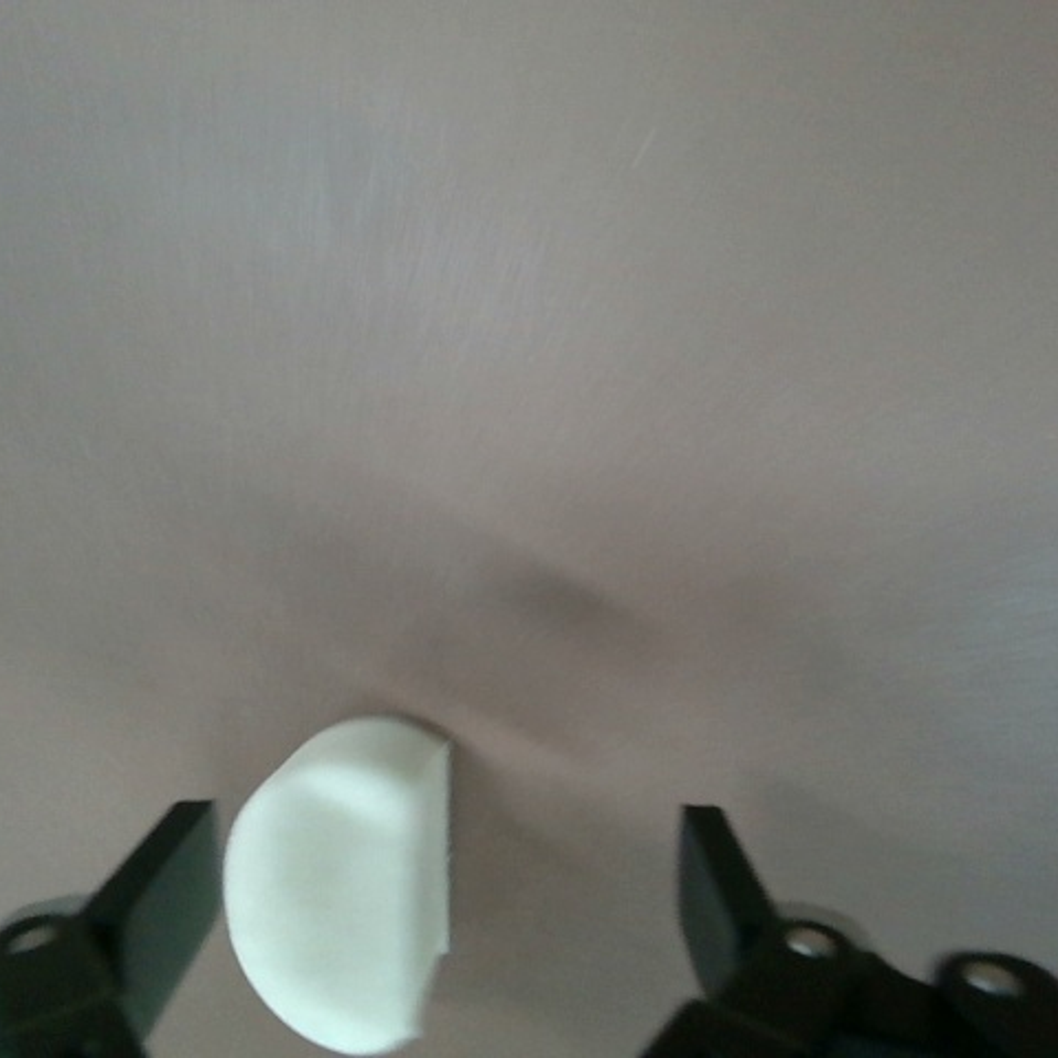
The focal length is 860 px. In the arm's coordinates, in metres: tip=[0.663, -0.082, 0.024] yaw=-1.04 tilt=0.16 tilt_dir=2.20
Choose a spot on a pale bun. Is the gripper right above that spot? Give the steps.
Pale bun: at (338, 884)
Spot straight below the gripper: (472, 806)
Gap right in the image: about -0.021 m
Gap up in the image: about -0.005 m
Image right, in the arm's axes = (cos(yaw), sin(yaw)) = (cos(-1.04), sin(-1.04)) = (0.506, -0.862)
Image up, in the arm's axes = (-sin(yaw), cos(yaw)) = (0.862, 0.506)
Move = gap right * image right + gap up * image up = -0.021 * (0.506, -0.862) + (-0.005) * (0.862, 0.506) = (-0.015, 0.016) m
New position = tip + move = (0.663, -0.082) + (-0.015, 0.016) = (0.648, -0.066) m
Length of the move = sqrt((-0.015)^2 + 0.016^2) = 0.022 m
Lined up (within 0.02 m)? 0.022 >= 0.02, so no
